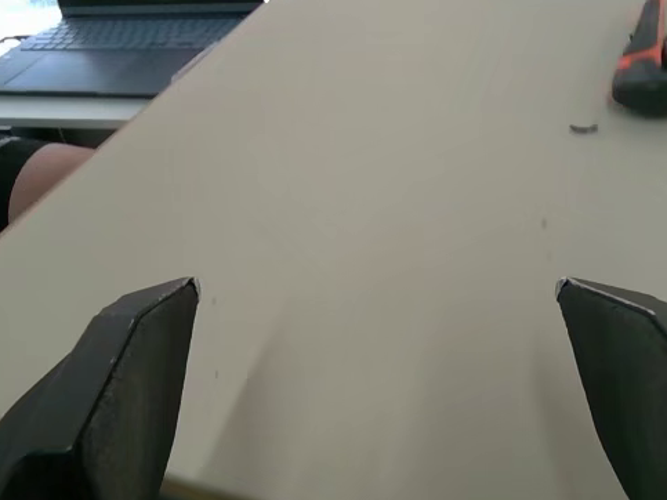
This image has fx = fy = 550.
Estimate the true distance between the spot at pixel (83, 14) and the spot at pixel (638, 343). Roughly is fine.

Approx. 96 cm

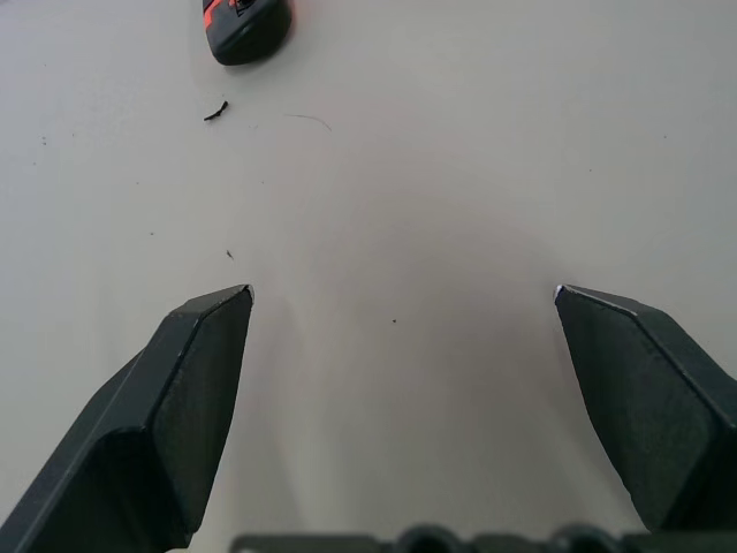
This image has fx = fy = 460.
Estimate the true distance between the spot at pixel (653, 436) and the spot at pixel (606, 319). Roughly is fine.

Approx. 2 cm

